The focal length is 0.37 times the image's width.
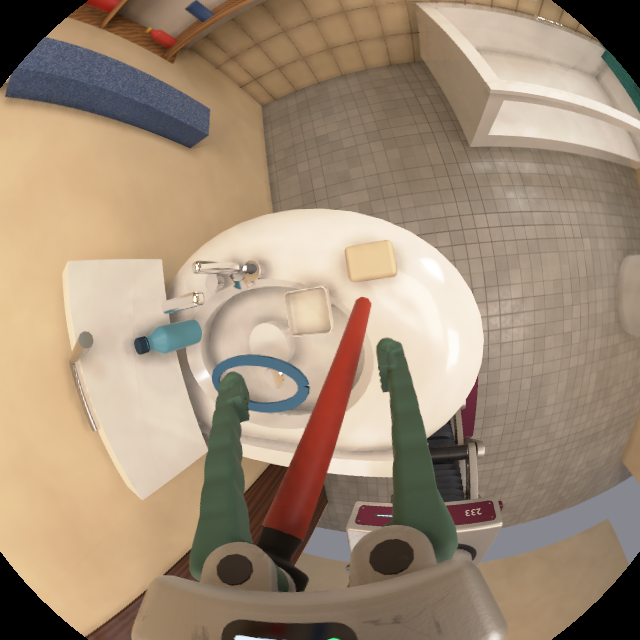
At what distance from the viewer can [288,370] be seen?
479 mm

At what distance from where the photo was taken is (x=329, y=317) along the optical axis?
42.1 centimetres

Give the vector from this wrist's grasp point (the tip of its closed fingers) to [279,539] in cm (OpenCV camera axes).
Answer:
(-0.9, 4.9, -10.5)

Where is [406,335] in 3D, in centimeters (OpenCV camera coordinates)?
(15.3, 2.7, 40.3)

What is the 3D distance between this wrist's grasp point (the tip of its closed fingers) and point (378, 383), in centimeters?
31.4

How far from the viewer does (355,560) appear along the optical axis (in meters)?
0.031

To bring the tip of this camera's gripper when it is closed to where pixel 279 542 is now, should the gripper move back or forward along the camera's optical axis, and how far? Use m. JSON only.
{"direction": "back", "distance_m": 0.107}

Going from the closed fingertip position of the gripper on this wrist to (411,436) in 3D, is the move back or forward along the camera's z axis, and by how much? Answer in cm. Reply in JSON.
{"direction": "back", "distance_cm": 9.9}

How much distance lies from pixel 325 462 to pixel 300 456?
0.013m

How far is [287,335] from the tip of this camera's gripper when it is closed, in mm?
425

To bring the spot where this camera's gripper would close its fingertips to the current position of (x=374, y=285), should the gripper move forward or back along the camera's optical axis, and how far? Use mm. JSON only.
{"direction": "forward", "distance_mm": 239}

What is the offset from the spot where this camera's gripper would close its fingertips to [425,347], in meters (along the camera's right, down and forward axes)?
(0.192, 0.011, 0.219)

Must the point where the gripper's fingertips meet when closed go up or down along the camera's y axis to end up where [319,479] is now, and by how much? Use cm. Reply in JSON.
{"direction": "down", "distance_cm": 3.6}

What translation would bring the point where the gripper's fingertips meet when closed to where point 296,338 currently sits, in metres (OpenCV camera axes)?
(-0.054, 0.011, 0.442)

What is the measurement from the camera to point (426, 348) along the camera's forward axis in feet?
1.272

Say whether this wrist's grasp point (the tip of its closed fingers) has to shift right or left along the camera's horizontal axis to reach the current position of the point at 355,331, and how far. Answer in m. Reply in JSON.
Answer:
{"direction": "right", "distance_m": 0.037}

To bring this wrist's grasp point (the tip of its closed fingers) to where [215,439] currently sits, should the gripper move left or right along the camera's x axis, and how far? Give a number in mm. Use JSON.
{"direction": "left", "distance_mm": 40}

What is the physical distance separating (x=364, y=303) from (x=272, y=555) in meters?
0.228

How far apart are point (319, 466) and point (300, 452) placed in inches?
0.48

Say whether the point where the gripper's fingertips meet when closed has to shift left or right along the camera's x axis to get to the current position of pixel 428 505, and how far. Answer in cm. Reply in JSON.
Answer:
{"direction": "right", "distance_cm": 3.4}
